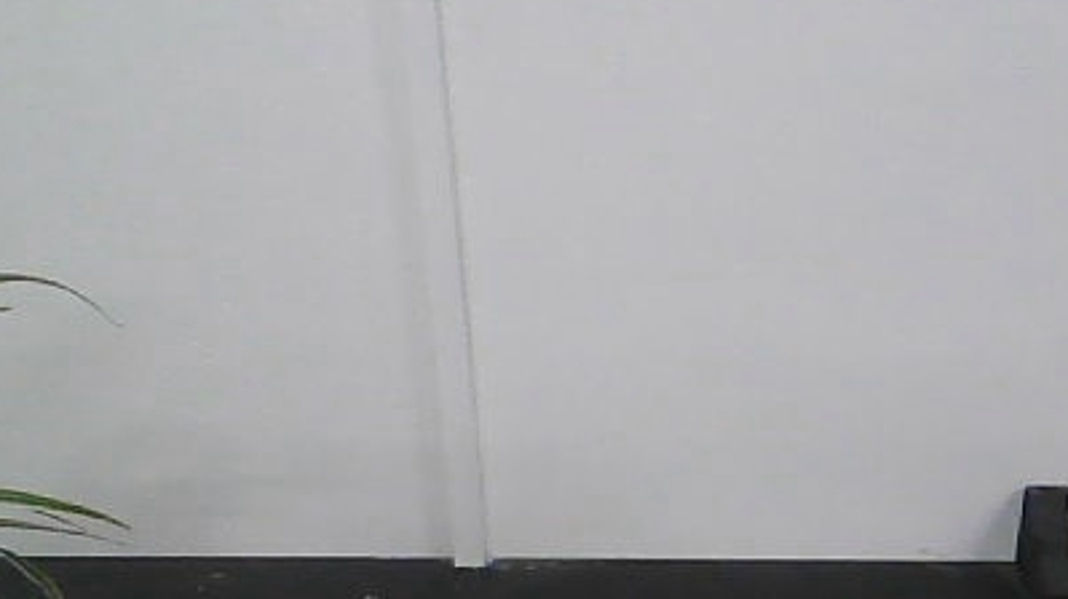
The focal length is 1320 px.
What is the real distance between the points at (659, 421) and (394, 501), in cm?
22.1
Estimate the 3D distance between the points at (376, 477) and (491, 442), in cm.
9.8
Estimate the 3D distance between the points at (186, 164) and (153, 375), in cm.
17.0
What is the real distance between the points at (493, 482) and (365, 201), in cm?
23.3
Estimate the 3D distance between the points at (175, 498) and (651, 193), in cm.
46.0
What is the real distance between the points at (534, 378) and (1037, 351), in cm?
37.5
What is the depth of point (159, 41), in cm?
90.0
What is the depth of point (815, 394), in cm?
99.4
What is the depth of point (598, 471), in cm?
102.6
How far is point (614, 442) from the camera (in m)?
1.015
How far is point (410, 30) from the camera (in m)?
0.878
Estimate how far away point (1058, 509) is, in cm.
99.0
